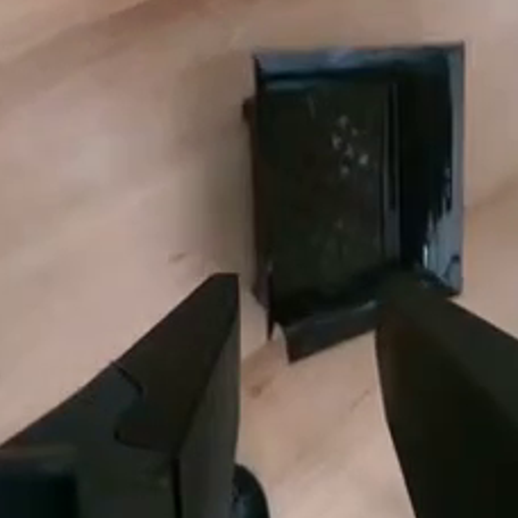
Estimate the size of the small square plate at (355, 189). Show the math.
Real span ≈ 6.3 cm
Edges: (352, 49), (364, 333)
Span in pixels = √((364 - 352)² + (333 - 49)²) = 284 px
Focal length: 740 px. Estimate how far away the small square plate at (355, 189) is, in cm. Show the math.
Distance = focal length · real span / span in pixels = 740 · 6.3 / 284 = 16.4 cm
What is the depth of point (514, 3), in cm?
20.5
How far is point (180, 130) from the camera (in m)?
0.143
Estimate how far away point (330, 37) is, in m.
0.164
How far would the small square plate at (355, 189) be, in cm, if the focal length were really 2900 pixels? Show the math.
Distance = focal length · real span / span in pixels = 2900 · 6.3 / 284 = 64.3 cm
